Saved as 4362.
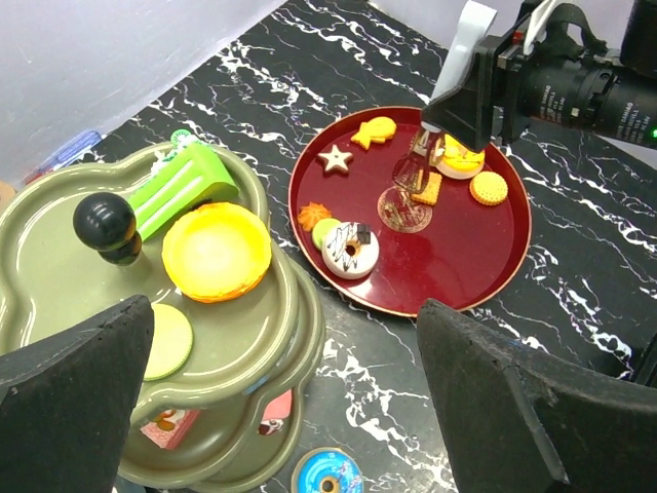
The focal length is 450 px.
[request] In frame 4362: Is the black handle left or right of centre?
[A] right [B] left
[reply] B
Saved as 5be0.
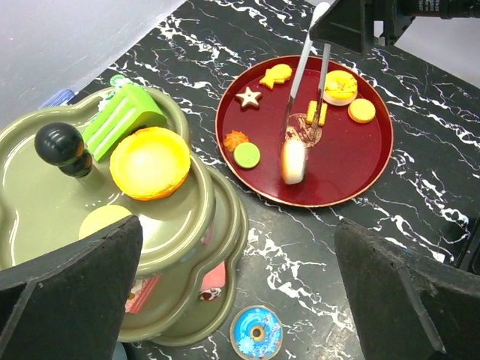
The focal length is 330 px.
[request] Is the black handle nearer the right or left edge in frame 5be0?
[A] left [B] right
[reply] A
